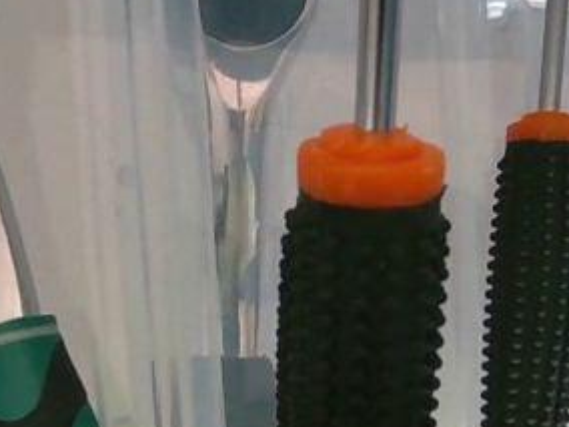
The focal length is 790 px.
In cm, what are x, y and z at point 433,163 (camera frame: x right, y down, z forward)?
(1.2, -0.4, 6.4)

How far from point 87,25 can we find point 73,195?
4.8cm

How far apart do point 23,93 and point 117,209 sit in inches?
1.69

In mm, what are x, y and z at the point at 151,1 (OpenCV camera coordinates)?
(-37, -59, 232)

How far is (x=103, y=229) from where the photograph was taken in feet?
0.753

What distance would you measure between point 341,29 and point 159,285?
8.8 centimetres

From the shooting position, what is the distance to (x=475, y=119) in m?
0.217

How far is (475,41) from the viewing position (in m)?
0.218

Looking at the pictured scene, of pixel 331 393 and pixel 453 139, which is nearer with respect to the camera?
pixel 331 393

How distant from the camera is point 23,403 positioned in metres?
0.139

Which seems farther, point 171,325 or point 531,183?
point 171,325

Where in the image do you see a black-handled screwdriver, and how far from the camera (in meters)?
(361,417), 0.064 meters

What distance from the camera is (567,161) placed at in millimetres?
102

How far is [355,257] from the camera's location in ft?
0.207

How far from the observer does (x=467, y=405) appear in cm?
21.5

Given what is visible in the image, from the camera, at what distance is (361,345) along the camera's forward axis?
6.3 centimetres

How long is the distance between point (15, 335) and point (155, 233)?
0.287 ft

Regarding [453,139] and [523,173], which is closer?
[523,173]
